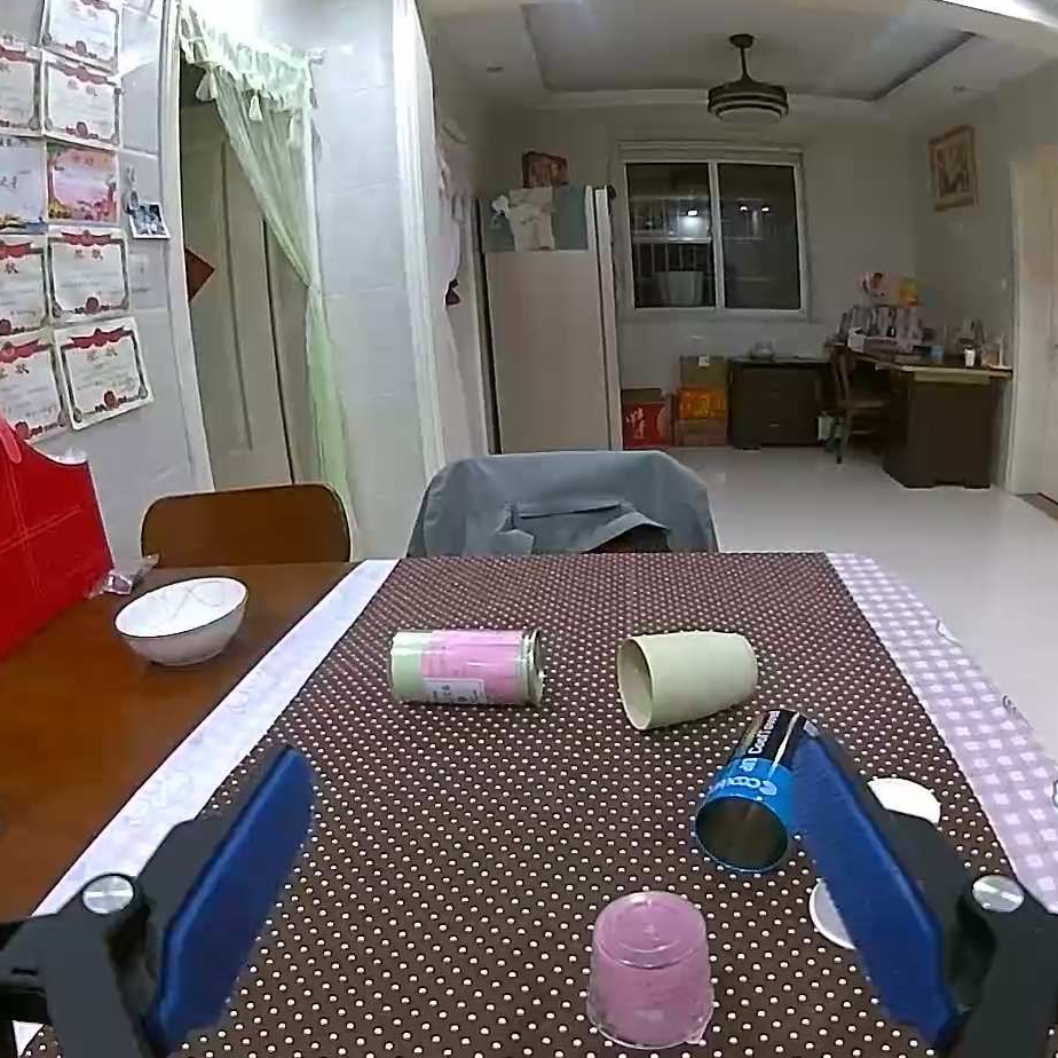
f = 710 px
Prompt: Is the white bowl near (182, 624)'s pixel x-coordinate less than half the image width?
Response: yes

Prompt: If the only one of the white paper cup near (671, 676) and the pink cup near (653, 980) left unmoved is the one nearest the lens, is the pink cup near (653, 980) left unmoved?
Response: yes

